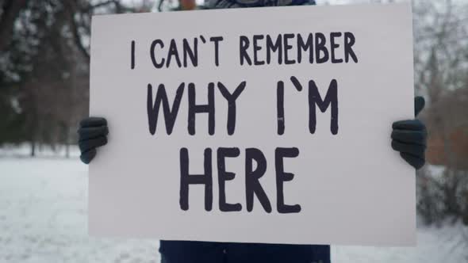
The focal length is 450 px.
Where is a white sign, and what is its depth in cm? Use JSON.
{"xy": [253, 124], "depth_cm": 85.9}
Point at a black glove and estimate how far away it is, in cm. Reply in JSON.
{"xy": [411, 137], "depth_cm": 80.5}
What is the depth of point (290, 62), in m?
0.857
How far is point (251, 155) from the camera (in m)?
0.858
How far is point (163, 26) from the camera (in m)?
0.885
